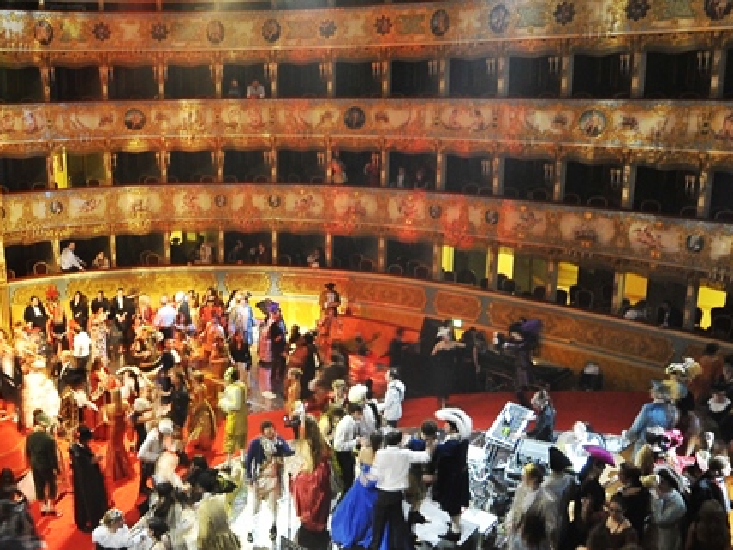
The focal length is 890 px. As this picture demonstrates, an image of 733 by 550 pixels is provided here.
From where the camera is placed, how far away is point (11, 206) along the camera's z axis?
68.8 ft

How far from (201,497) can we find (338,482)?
2340mm

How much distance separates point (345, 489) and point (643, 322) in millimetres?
9259

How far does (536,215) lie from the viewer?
64.9 ft

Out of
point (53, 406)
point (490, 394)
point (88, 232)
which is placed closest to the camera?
point (53, 406)

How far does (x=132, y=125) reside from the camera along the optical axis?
22188mm

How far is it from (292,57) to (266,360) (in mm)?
7891

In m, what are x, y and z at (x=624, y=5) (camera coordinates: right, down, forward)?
(4.89, -5.18, 17.83)

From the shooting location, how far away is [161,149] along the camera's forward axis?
22.7 meters

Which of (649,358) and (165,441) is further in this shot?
(649,358)

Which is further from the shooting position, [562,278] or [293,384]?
[562,278]

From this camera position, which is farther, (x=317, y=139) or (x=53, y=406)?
(x=317, y=139)

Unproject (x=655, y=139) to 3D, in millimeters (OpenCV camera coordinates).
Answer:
(5543, -2635, 18116)

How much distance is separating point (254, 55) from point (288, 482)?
13.1m

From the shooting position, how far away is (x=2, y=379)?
16.5 metres

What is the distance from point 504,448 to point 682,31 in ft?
30.6

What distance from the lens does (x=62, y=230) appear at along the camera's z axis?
71.9 ft

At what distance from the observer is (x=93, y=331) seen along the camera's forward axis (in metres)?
17.9

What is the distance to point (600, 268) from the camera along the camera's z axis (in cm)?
1984

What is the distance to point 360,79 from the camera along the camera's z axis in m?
22.5

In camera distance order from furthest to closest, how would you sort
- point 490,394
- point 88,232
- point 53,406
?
point 88,232, point 490,394, point 53,406

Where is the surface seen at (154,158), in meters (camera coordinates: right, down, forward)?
(-5.69, -3.13, 23.34)

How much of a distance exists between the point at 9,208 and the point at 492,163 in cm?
1159
